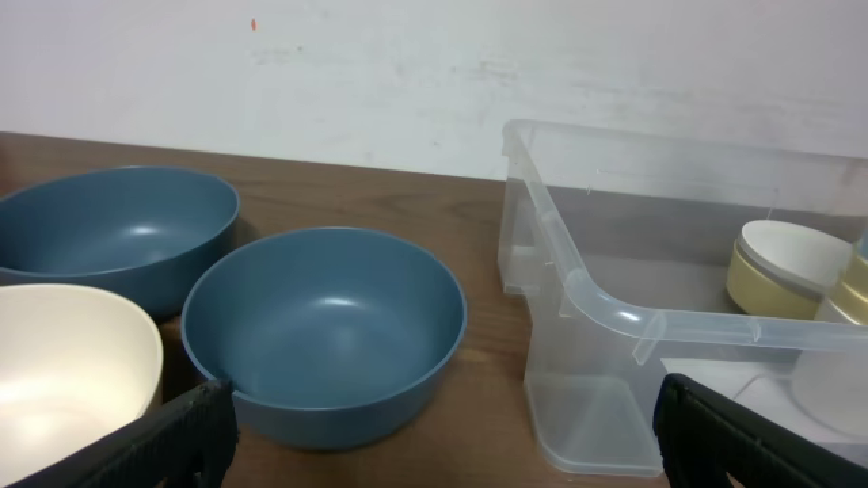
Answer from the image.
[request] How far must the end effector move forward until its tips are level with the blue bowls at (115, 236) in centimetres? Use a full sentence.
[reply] The approach-axis offset between the TCP and the blue bowls at (115, 236) is 28.2 centimeters.
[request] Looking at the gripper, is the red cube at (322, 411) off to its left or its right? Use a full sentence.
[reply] There isn't a red cube in this view.
